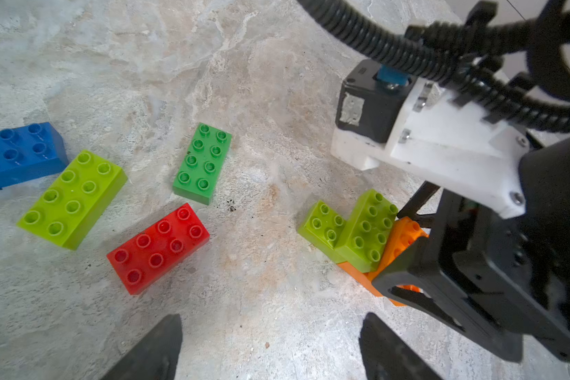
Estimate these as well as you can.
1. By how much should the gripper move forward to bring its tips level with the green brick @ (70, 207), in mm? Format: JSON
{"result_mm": 76}
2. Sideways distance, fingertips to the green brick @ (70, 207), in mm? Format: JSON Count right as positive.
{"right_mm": -139}
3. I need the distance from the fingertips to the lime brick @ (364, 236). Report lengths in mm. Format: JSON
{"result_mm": 125}
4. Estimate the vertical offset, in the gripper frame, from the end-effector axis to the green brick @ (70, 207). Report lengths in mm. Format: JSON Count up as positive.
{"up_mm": 5}
